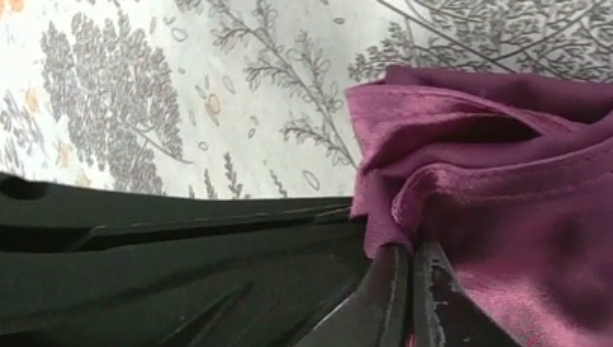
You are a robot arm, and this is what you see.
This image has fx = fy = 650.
* **measured distance the surface at (442, 329) to the surface at (457, 156) (millimeters):** 45
* **lens-to-surface at (422, 195) distance (millimeters):** 131
* **estimated depth of the surface at (64, 202) (millimeters):** 147
